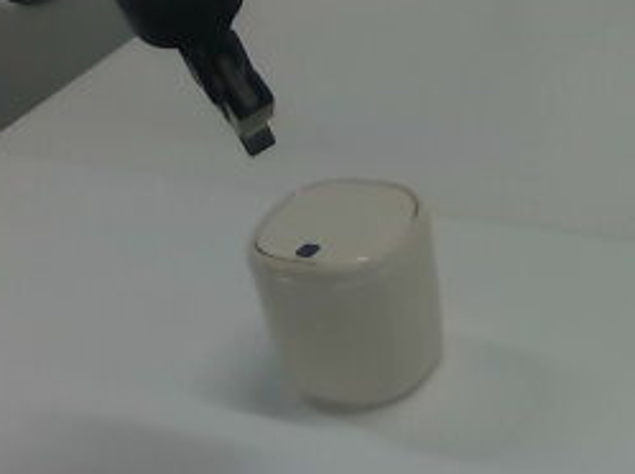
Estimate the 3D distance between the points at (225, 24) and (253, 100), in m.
0.05
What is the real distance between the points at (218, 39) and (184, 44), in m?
0.02
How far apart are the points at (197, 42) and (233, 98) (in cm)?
4.6
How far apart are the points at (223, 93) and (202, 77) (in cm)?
2.4
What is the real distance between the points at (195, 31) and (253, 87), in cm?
5.2
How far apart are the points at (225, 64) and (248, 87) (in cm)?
2.0
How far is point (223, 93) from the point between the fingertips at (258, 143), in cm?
7.0
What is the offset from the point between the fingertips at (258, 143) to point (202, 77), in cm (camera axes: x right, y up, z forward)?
-2.5, 3.4, -8.3
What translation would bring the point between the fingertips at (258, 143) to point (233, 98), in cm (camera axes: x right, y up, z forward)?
-0.4, 1.9, -9.5
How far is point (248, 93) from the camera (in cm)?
96.2
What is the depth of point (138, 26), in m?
0.94
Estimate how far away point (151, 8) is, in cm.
92.1
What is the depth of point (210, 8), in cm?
93.3
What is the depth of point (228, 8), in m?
0.94
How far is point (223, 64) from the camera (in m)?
0.96
